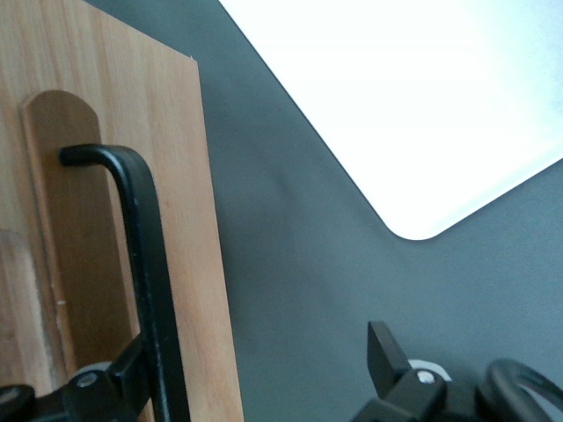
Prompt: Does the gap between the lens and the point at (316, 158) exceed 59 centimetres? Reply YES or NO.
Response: NO.

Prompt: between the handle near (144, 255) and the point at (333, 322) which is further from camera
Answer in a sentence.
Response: The point at (333, 322) is the more distant one.

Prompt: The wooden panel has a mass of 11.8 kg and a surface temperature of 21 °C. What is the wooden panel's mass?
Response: 11.8 kg

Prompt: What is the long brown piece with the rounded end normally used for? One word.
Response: Pulling

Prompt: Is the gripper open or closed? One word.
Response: Open

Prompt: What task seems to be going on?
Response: Hooking or pulling a wooden panel

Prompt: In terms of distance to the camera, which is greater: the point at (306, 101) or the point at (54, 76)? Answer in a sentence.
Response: That would be the point at (306, 101).

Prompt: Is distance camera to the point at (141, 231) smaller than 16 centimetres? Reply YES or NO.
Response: YES.

